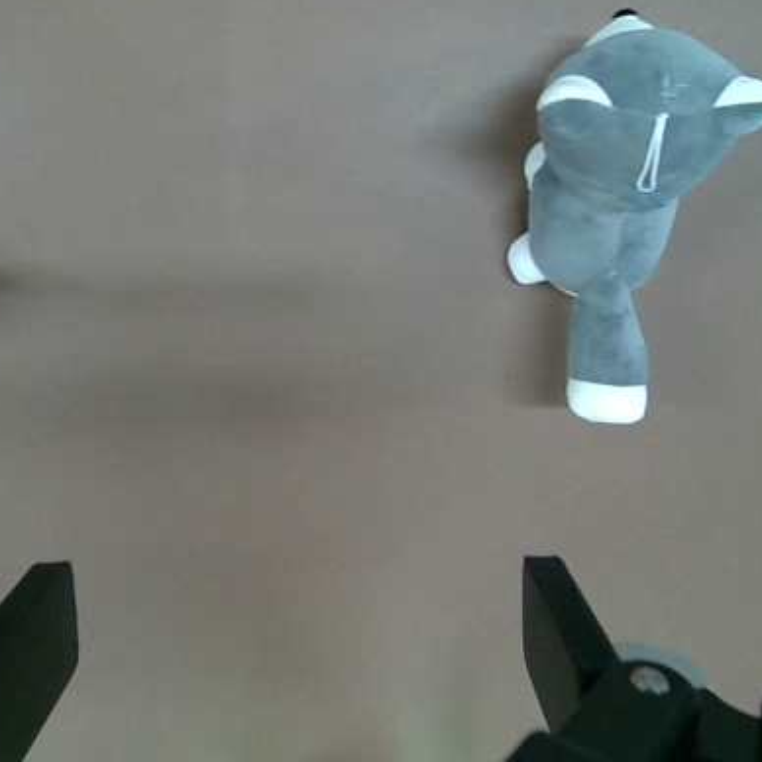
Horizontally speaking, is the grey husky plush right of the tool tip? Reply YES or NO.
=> YES.
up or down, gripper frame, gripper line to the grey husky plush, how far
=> 131 millimetres up.
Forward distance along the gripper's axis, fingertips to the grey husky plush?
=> 285 millimetres.
